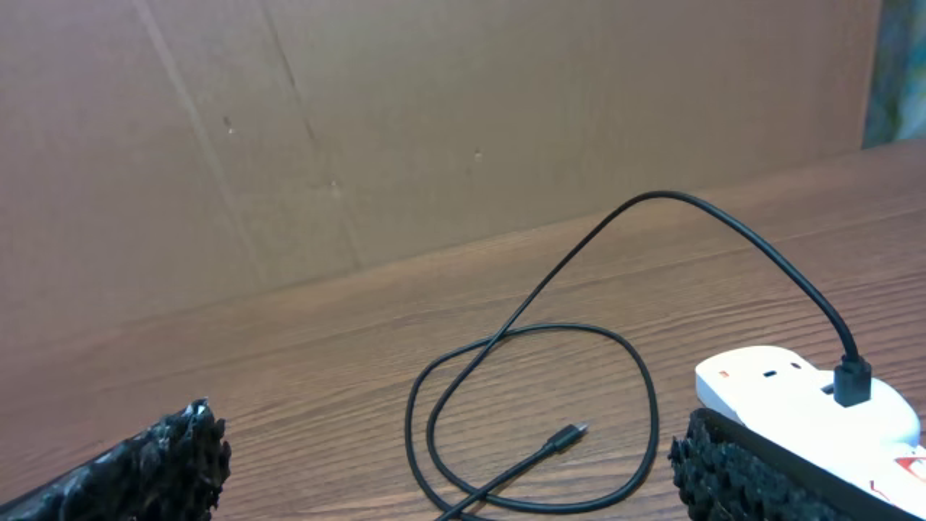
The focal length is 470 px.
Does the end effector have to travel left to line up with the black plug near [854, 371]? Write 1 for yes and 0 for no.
0
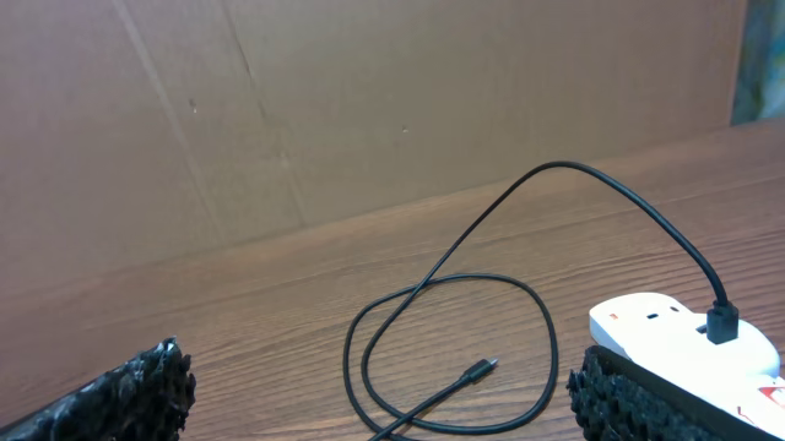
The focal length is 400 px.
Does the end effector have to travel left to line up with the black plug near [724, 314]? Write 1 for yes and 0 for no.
0
